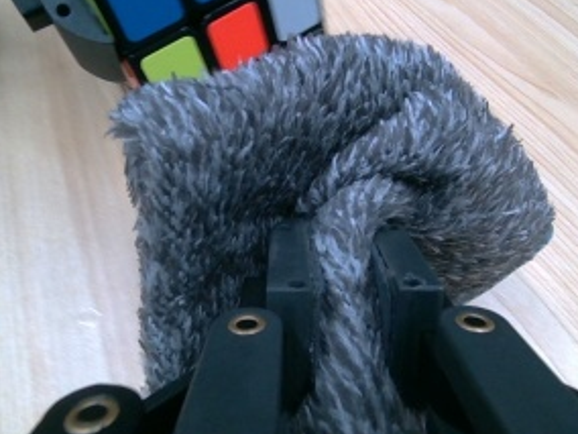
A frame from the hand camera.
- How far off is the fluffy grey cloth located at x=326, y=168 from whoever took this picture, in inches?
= 3.7
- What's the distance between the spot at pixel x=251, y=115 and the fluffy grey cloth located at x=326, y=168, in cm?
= 2.0
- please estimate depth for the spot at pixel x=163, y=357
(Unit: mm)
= 92
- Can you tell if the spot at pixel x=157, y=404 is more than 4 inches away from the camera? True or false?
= false
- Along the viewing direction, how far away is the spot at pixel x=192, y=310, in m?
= 0.091
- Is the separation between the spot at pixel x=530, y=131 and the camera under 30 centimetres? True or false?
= true
